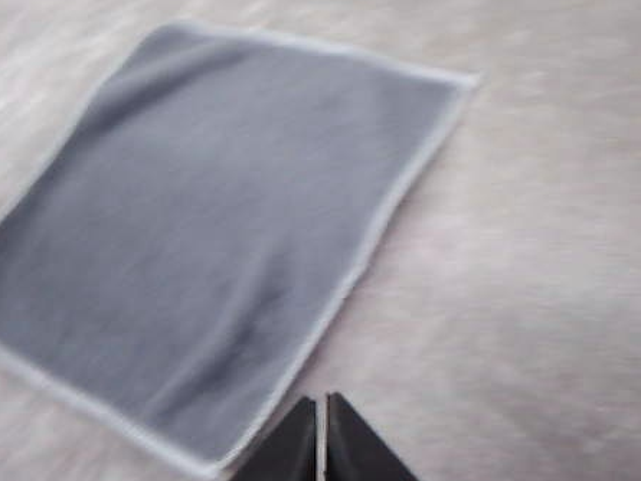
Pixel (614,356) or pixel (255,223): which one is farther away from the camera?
Pixel (255,223).
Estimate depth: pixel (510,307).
277 millimeters.
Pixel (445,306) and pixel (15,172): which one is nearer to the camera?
Pixel (445,306).
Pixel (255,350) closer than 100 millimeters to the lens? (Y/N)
N.
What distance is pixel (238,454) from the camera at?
273 millimeters.
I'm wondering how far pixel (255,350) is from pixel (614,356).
151 millimeters.
